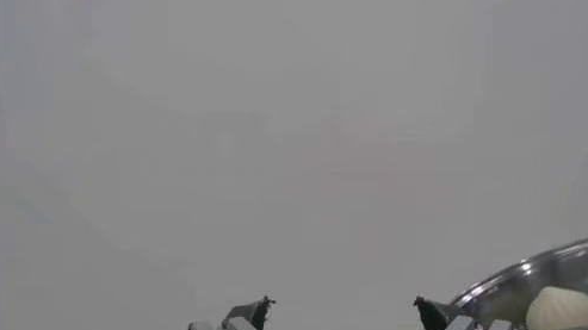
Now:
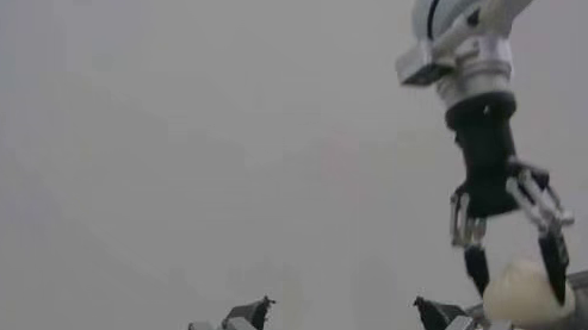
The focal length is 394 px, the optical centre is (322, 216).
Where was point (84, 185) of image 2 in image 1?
[120, 168]
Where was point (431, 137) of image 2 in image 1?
[455, 104]
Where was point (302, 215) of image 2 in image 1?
[330, 187]
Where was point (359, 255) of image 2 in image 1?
[388, 224]
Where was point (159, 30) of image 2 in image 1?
[180, 10]
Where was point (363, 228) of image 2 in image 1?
[390, 197]
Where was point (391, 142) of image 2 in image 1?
[416, 111]
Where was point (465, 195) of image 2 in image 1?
moved
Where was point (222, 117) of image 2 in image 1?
[247, 94]
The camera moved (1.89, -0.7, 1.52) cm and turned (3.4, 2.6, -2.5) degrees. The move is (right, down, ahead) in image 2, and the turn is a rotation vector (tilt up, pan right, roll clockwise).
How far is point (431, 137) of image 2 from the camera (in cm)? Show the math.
In image 1: (455, 104)
Lens distortion: small
With the camera's turn undone = (455, 104) rotated by (-3.4, -2.6, 2.5) degrees = (438, 136)
Parallax in x = 438 - 431 = 7 px, too small to triangulate
Depth by eye ≈ 74.0 cm
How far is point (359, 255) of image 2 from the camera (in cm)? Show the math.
In image 1: (388, 224)
Lens distortion: small
With the camera's turn undone = (388, 224) rotated by (-3.4, -2.6, 2.5) degrees = (369, 250)
Parallax in x = 369 - 359 = 10 px
Pixels from centre = 369 - 322 = 47 px
Depth = (focal length × move right - pixels from centre × move ahead) / parallax = (394 × 1.89 - 47 × 1.52) / 10 = (744.66 - 71.44) / 10 = 673.22 / 10 = 67.3 cm
